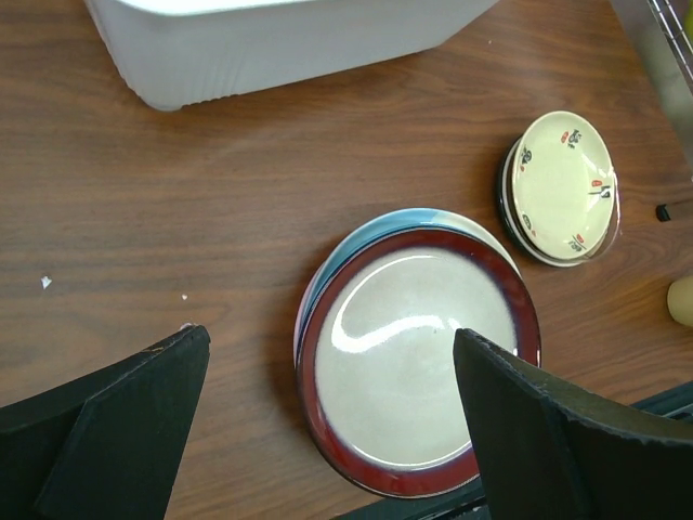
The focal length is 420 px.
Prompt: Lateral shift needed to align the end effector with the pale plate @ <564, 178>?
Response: For the pale plate @ <564, 178>: 24.0 cm right.

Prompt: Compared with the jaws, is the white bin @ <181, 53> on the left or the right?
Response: Left for the white bin @ <181, 53>.

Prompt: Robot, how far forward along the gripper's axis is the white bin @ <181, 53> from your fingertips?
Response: 14.5 cm or so.

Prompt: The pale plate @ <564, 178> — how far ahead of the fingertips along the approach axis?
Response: Approximately 29.0 cm.

